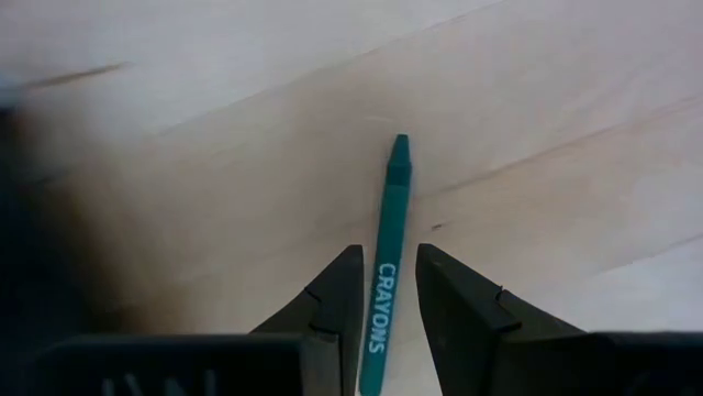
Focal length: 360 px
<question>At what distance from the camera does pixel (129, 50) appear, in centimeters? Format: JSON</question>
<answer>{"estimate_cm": 10}</answer>
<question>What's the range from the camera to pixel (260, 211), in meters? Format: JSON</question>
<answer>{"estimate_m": 0.11}</answer>
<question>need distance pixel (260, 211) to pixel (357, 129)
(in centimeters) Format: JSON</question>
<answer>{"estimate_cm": 4}</answer>
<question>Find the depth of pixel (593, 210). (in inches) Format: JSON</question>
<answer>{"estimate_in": 5}</answer>
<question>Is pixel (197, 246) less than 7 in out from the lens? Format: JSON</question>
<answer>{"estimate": true}</answer>
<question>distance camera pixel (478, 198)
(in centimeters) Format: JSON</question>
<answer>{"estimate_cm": 12}</answer>
